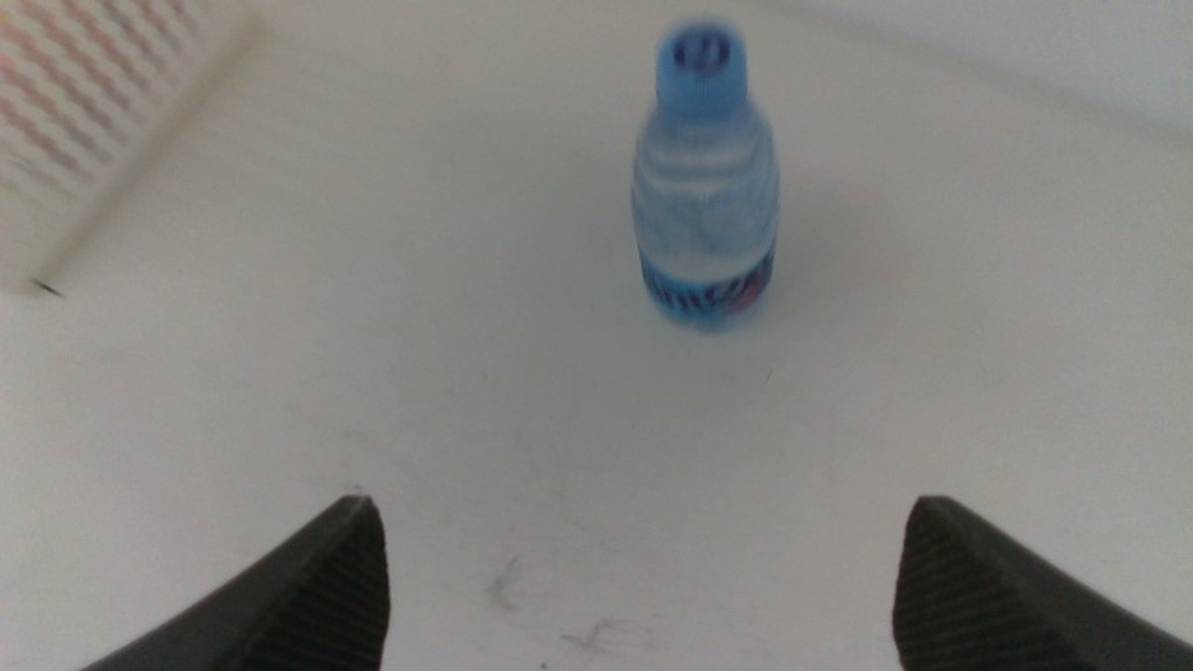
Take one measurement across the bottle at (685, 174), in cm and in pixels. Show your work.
Real size ≈ 6.1 cm
Edges: (634, 174), (778, 174)
Apparent size = 778 - 634 = 144 px
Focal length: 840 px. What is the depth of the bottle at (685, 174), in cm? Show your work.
Distance = focal length × real size / apparent size = 840 × 6.1 / 144 = 35.6 cm
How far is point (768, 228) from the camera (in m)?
0.38
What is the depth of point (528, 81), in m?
0.51
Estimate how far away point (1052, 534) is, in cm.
37.2
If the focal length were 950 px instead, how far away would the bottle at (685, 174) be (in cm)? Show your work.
Distance = focal length × real size / apparent size = 950 × 6.1 / 144 = 40.2 cm
